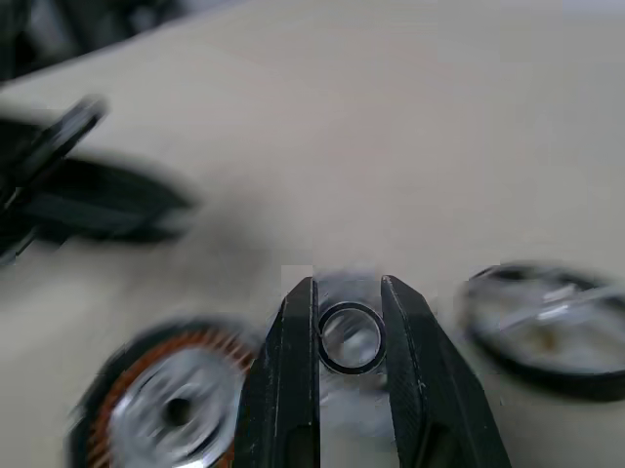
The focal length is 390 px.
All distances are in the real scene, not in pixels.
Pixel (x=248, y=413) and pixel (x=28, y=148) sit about 0.177 m from each other.
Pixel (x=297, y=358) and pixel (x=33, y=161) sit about 0.173 m from each other.
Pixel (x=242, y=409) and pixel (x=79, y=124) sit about 0.187 m from each other.
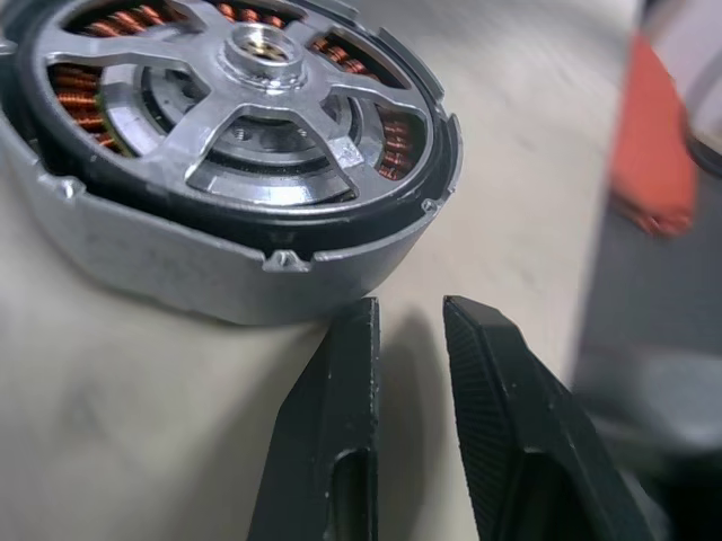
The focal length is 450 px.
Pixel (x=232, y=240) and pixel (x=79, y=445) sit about 0.044 m from each other.
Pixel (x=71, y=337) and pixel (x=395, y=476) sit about 0.067 m from each other.
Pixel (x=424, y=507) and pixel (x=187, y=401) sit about 0.049 m from each other.
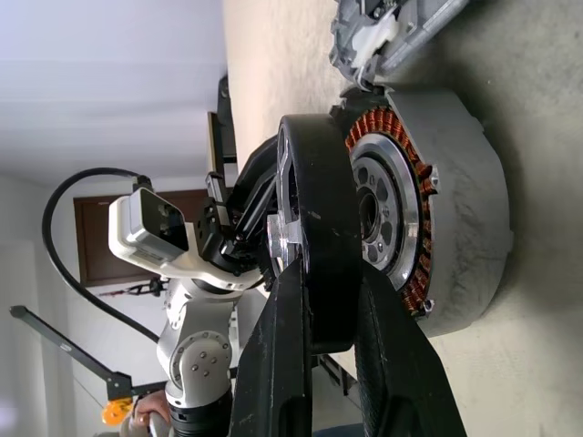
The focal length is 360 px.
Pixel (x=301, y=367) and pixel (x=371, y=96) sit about 0.115 m from each other.
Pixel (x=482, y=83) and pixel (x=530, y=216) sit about 0.046 m from each other.
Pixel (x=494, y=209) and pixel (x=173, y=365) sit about 0.258 m from each other.
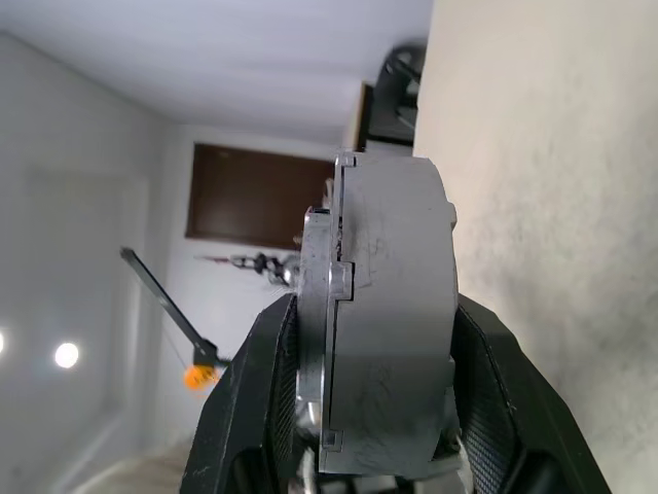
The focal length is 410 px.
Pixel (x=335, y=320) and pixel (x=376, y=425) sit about 0.025 m from each other.
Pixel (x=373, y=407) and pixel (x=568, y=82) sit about 0.267 m from each other.
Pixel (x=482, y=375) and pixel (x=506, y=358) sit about 0.005 m from each other.
